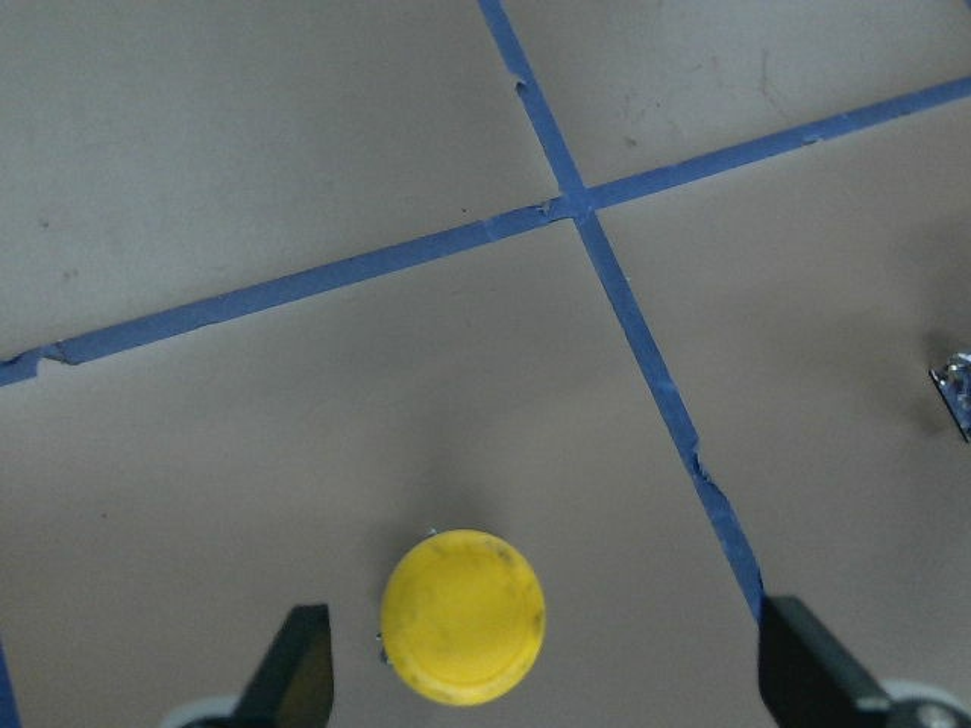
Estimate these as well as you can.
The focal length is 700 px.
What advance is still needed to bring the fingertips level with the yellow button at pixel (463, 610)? 1.1 centimeters.
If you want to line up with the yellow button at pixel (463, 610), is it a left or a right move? Left.
